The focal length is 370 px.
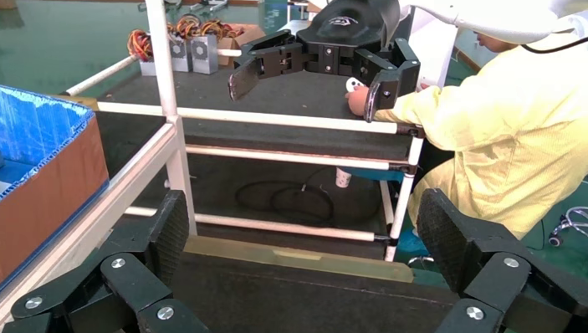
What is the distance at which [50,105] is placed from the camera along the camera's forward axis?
0.378 m

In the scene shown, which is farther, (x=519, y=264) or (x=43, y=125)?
(x=43, y=125)

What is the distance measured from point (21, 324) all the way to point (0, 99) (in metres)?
0.423

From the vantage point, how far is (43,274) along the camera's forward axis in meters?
0.311

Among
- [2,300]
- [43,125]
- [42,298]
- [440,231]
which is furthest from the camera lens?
[43,125]

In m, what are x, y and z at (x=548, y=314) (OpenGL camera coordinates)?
(0.066, -0.039, -0.095)

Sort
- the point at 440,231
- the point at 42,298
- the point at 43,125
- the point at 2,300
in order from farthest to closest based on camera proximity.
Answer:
the point at 43,125, the point at 2,300, the point at 440,231, the point at 42,298

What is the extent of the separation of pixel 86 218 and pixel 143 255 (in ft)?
1.052

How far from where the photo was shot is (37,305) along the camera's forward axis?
8.6cm

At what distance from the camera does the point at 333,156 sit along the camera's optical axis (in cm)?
97.8

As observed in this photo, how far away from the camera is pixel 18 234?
11.44 inches

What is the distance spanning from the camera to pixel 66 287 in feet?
0.306

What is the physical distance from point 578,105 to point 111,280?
950 millimetres

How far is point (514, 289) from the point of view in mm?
92

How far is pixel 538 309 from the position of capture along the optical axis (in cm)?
9.6

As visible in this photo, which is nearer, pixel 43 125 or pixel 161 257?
pixel 161 257

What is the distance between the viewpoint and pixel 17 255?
29.5cm

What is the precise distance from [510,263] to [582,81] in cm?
88.2

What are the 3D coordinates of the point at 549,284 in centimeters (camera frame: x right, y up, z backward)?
(6.9, -3.2, -9.9)

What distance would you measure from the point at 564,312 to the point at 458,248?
35mm

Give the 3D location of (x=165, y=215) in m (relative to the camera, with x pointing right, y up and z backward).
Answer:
(-0.047, -0.018, -0.130)

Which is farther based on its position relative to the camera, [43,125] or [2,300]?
[43,125]

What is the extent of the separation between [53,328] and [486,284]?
4.23 inches
